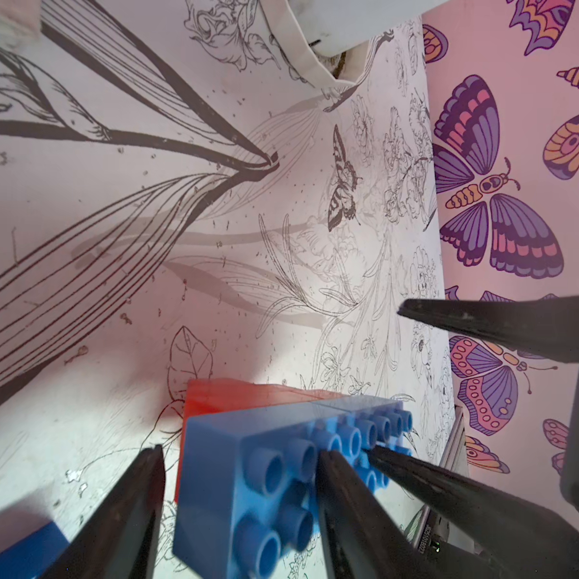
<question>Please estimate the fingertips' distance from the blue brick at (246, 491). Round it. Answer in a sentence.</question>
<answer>The blue brick at (246, 491) is 0.02 m away.</answer>
